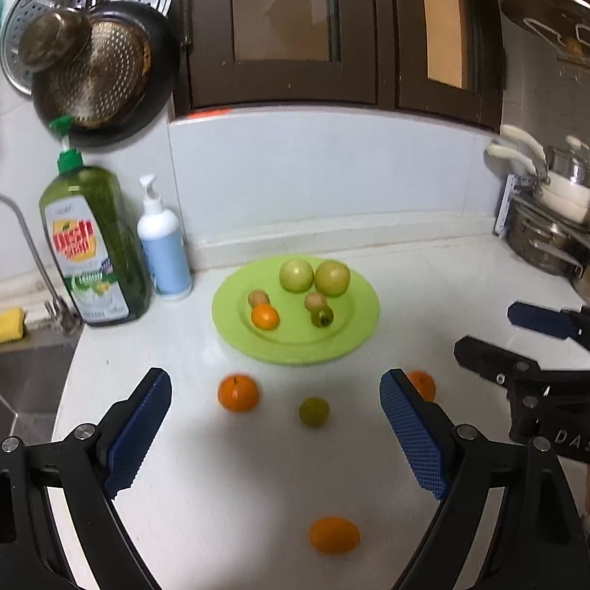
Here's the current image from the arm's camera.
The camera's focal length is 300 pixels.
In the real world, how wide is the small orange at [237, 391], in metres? 0.040
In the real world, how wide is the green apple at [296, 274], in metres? 0.049
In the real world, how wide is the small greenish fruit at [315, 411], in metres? 0.028
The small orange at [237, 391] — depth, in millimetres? 263
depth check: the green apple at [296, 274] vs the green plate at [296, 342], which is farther green apple
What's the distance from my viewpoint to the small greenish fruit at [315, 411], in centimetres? 25.4
